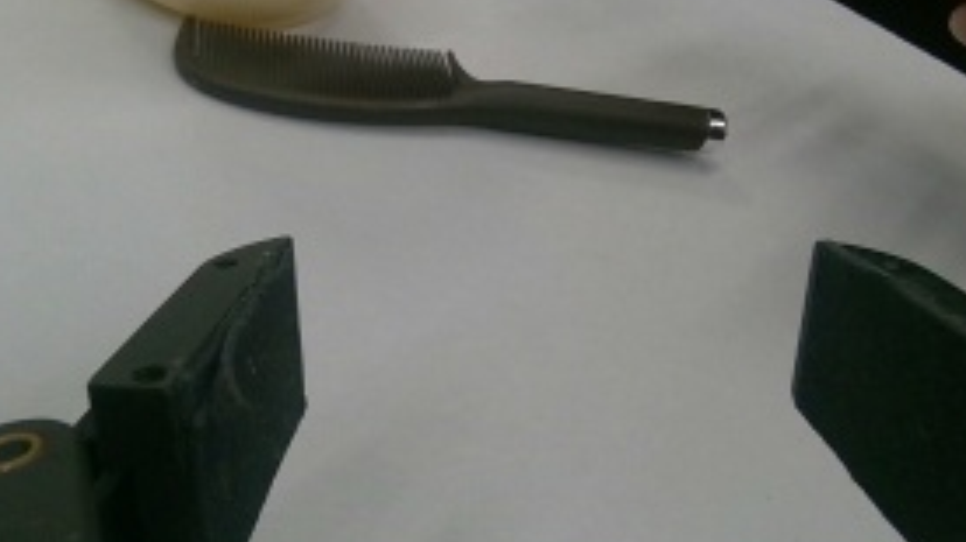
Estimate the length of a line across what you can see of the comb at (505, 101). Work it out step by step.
Actual size: about 21.8 cm
Edges: (171, 59), (727, 129)
Size in the image = sqrt((727 - 171)^2 + (129 - 59)^2) = 560 px
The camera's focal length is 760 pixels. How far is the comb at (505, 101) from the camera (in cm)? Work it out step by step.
Depth = focal length * actual size / size in the image = 760 * 21.8 / 560 = 29.6 cm
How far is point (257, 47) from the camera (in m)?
0.28
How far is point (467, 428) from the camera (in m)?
0.20
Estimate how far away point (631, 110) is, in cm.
30.8
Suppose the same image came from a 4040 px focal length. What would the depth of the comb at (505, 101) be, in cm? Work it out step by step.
Depth = focal length * actual size / size in the image = 4040 * 21.8 / 560 = 157.3 cm
